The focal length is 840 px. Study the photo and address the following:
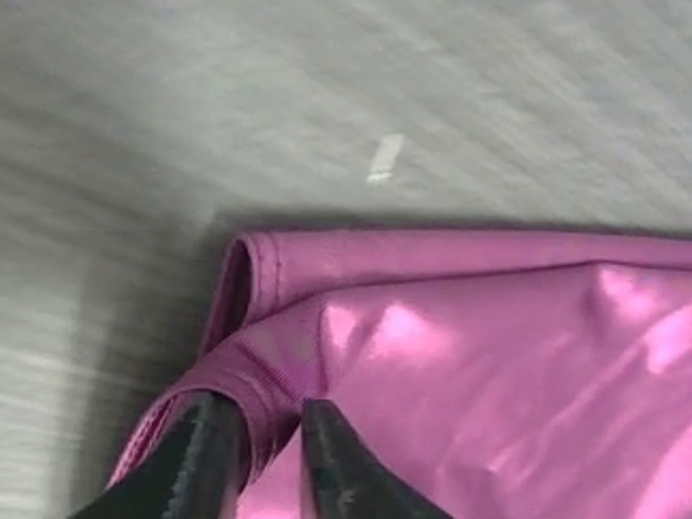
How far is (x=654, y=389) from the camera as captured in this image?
0.270 meters

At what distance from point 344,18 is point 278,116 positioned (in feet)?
0.069

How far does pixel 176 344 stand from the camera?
0.173 meters

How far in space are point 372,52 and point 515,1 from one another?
0.107ft

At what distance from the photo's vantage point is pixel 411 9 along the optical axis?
159mm

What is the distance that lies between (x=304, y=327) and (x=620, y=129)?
0.300 ft

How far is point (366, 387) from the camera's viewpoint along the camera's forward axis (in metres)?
0.204

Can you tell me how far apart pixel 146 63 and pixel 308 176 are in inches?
1.64

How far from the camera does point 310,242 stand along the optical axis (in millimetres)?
173

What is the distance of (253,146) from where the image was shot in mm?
157

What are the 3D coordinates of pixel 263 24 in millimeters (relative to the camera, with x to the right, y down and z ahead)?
(-14, -40, 146)

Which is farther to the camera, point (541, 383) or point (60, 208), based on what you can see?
point (541, 383)

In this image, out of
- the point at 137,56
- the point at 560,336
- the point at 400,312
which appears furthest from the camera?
the point at 560,336

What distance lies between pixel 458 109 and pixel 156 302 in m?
0.073

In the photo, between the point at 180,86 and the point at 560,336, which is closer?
the point at 180,86

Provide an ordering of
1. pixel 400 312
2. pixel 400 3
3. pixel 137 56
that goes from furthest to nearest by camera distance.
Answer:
pixel 400 312
pixel 400 3
pixel 137 56

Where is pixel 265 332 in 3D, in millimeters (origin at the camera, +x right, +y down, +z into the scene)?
(-17, 15, 171)

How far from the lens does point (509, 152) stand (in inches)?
7.56

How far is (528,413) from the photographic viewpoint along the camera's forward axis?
247 millimetres

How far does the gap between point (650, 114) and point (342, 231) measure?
0.085 m

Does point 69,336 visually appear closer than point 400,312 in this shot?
Yes

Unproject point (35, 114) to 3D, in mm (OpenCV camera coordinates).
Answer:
(-50, -23, 133)

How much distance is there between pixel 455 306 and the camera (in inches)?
7.99
